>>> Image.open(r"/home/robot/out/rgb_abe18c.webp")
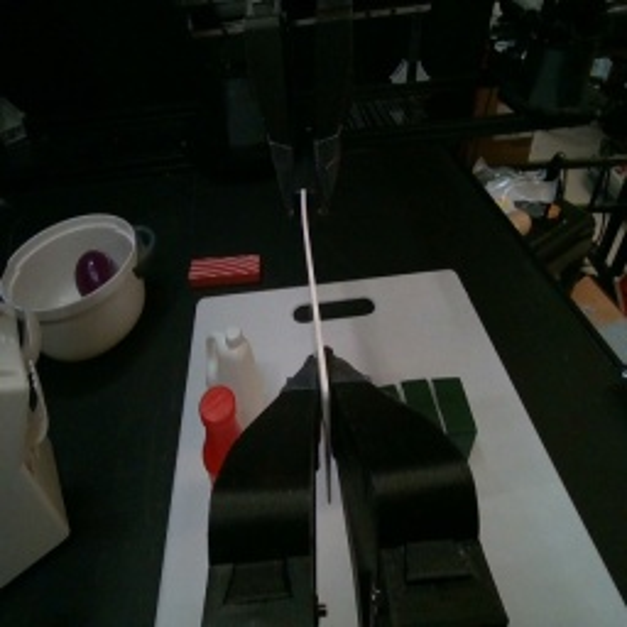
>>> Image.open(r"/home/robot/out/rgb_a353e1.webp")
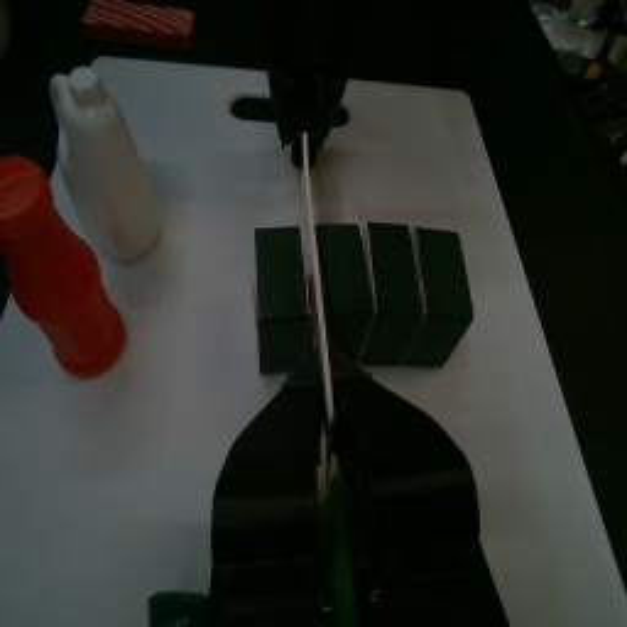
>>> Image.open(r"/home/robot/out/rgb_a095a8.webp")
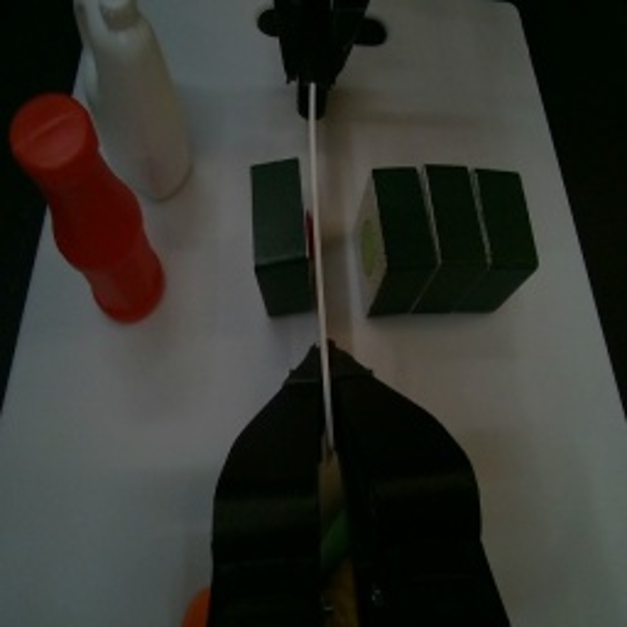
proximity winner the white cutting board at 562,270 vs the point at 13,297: The point at 13,297.
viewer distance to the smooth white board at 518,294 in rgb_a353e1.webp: 207 millimetres.
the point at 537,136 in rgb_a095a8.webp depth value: 229 millimetres.
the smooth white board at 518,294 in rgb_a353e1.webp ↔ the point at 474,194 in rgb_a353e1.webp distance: 53 millimetres.
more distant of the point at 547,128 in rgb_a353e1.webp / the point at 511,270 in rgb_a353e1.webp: The point at 547,128 in rgb_a353e1.webp.
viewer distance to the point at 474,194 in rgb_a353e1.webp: 229 millimetres.
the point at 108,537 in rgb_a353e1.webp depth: 147 millimetres.
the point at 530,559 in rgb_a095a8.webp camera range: 174 millimetres.
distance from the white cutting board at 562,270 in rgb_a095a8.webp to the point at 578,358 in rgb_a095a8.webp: 37 millimetres.
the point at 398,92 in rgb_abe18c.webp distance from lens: 728 millimetres.
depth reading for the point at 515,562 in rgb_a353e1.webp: 159 millimetres.
